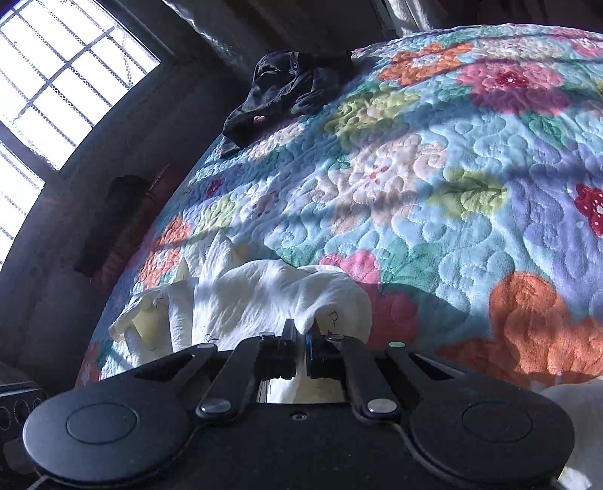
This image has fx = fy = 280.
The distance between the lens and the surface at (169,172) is 70.4 cm.
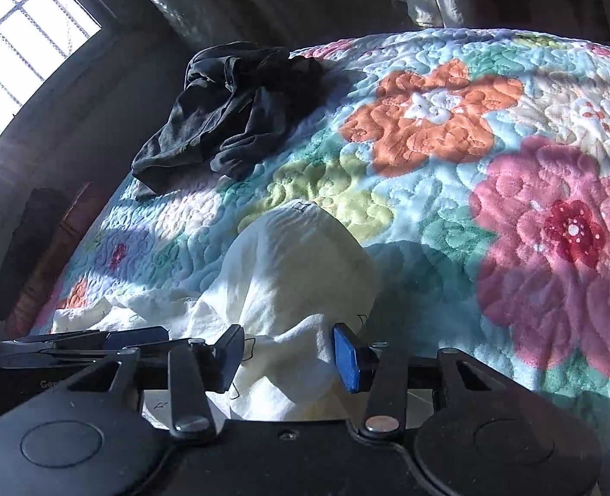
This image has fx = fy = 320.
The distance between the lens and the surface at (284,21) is 77.1 cm.
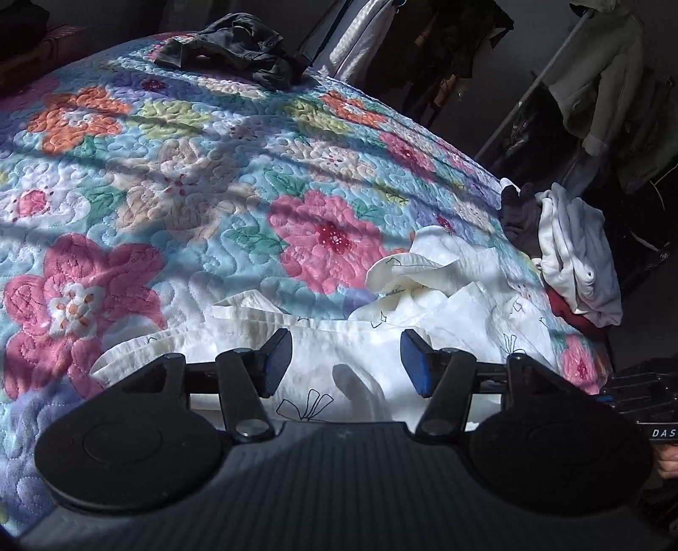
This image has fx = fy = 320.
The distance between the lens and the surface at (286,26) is 105.6 cm.
